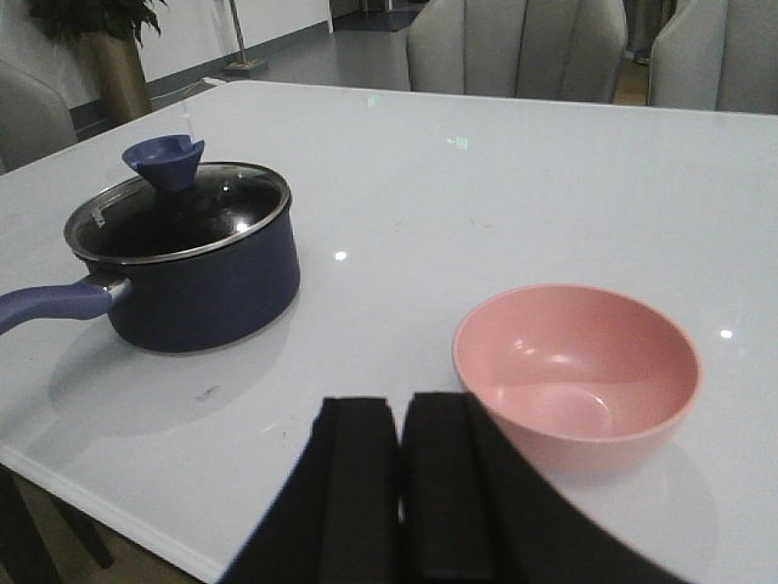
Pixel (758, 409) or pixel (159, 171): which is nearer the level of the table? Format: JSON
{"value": "pixel (758, 409)"}
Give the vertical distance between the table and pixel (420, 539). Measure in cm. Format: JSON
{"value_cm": 21.6}
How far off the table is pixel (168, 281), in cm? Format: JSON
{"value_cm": 7.2}
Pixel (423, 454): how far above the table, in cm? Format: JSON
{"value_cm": 21.2}
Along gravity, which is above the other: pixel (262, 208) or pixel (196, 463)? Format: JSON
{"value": "pixel (262, 208)"}
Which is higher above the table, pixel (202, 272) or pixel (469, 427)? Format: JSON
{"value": "pixel (469, 427)"}
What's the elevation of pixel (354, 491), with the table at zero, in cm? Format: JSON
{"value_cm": 21.6}
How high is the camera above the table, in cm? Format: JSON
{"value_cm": 28.5}
